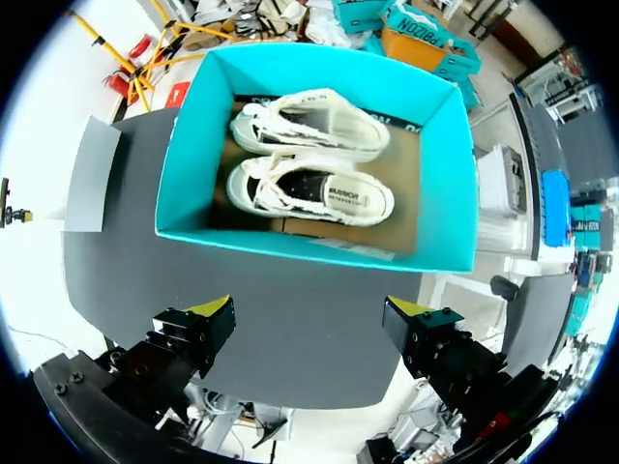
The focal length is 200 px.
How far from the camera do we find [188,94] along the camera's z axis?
0.633 ft

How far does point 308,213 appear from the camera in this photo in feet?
0.883

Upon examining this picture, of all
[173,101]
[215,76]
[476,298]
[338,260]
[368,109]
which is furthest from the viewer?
[173,101]

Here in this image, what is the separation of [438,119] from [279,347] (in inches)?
20.50

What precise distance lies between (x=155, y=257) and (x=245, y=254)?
0.713 feet

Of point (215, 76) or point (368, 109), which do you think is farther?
point (368, 109)

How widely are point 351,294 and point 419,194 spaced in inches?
8.95

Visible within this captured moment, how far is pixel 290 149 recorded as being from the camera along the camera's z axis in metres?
0.319

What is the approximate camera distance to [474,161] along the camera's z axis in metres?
0.206

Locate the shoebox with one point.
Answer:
(291, 246)

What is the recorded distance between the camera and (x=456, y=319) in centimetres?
6.8

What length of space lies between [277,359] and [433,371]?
37.6 cm

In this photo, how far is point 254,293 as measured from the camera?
348mm

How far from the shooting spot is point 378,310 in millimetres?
356

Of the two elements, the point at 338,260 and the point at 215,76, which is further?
the point at 215,76

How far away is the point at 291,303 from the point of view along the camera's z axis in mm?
350

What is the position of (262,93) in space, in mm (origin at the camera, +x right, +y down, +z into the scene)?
(-90, -252, 309)

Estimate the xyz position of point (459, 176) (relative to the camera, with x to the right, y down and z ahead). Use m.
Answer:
(0.221, -0.079, 0.237)
